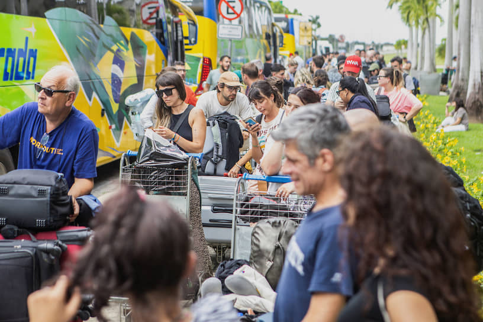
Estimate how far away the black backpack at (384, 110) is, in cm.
742.2
